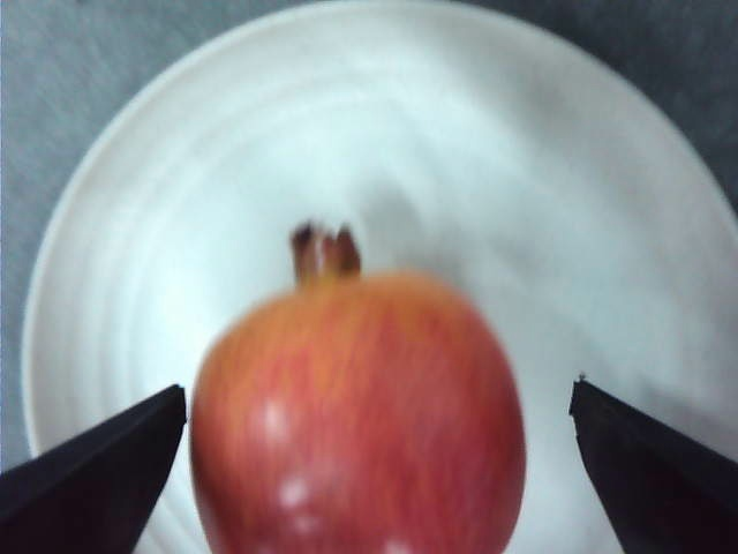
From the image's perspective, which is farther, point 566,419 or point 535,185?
point 535,185

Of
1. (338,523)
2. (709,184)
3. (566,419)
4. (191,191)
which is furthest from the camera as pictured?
(191,191)

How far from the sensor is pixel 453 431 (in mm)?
86

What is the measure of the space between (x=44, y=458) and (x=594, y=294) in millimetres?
136

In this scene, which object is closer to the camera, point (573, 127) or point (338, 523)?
point (338, 523)

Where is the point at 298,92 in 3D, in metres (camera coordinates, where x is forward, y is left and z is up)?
(0.158, 0.025, 0.055)

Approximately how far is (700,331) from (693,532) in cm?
8.5

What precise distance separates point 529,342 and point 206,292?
10.1 cm

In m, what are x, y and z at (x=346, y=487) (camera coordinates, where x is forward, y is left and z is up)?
(0.083, 0.005, -0.034)

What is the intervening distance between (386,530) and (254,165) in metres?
0.12

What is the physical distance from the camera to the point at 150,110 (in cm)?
16.3

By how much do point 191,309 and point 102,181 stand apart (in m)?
0.05

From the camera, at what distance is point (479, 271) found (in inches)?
6.08

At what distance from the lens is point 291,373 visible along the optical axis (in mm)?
88

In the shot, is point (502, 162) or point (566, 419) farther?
point (502, 162)

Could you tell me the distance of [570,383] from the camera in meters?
0.15

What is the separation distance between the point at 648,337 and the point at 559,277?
0.03 metres

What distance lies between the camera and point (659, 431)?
3.87 inches

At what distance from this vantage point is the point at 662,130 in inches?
5.71

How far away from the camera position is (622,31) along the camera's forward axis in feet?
0.48

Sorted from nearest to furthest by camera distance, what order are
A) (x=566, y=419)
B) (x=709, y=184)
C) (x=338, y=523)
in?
(x=338, y=523) → (x=566, y=419) → (x=709, y=184)

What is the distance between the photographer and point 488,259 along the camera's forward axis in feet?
0.51

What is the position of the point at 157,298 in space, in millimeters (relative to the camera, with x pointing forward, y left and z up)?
(168, 71, -7)
